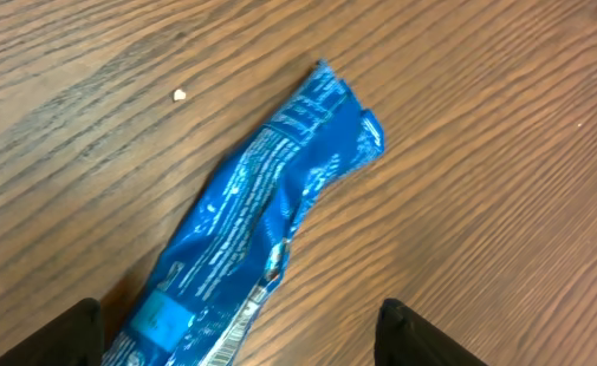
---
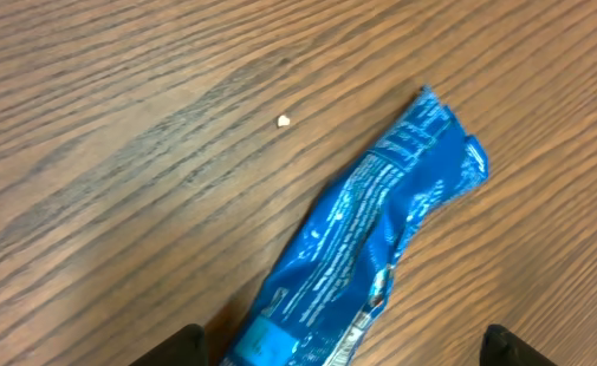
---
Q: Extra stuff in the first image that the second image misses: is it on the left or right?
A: Right.
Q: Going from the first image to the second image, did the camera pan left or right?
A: Left.
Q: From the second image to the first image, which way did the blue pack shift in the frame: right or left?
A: Left.
